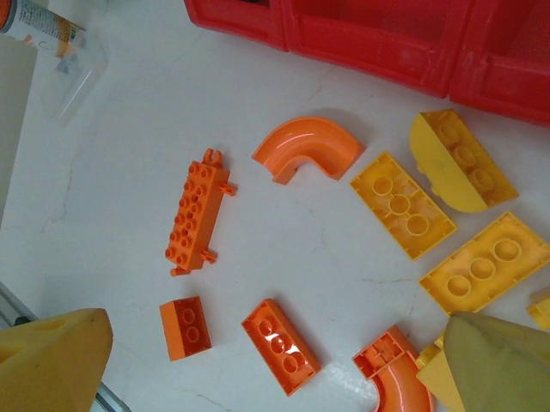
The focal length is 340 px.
If you stood in front of the camera, facing it, which way, right or left, would you turn your head to look straight at the yellow bricks?
(1) right
(2) left
(2) left
Which way could the yellow bricks slide in the image and risk hitting the smooth quarter arch, left or right?
(1) left
(2) right
(1) left
Suppose a bug flipped the camera feed horizontally. Would the smooth quarter arch then show up to the right or left of the long studded bar?
(1) left
(2) right
(1) left
Adding atmospheric haze in post, where far objects fade toward gray, which of the yellow bricks or the long studded bar would fade more toward gray?
(1) the long studded bar
(2) the yellow bricks
(1) the long studded bar
Judging sizes from this photo as if everything were the same distance away, would you overestimate or underestimate the size of the long studded bar relative to the yellow bricks?
(1) underestimate
(2) overestimate
(1) underestimate
Starting a slow upward pan at the bottom of the picture, which would a viewer see before the other: the long studded bar or the smooth quarter arch?
(1) the long studded bar
(2) the smooth quarter arch
(1) the long studded bar
